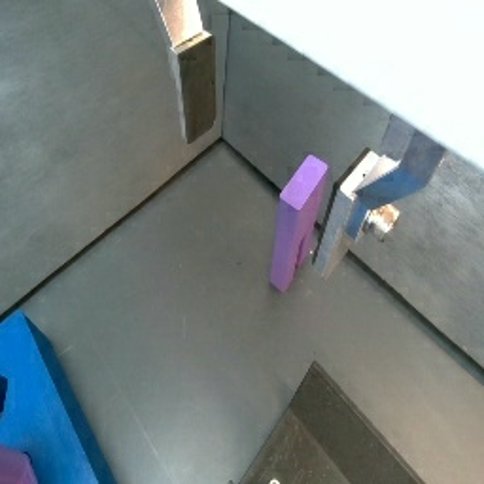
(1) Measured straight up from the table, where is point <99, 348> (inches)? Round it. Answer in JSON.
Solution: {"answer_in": 0}
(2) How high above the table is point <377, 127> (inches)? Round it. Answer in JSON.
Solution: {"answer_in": 3}
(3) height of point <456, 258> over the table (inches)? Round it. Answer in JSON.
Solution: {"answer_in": 2}
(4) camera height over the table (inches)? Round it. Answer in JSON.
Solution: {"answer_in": 11}
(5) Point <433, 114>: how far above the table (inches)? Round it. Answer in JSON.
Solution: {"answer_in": 10}
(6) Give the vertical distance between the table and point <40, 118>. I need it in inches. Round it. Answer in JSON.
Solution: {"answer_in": 4}
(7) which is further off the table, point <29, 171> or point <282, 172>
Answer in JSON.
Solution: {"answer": "point <29, 171>"}
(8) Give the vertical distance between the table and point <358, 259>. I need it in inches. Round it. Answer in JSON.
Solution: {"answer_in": 0}
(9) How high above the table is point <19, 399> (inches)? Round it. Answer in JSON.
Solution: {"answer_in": 2}
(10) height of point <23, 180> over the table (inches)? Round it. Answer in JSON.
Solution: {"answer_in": 3}
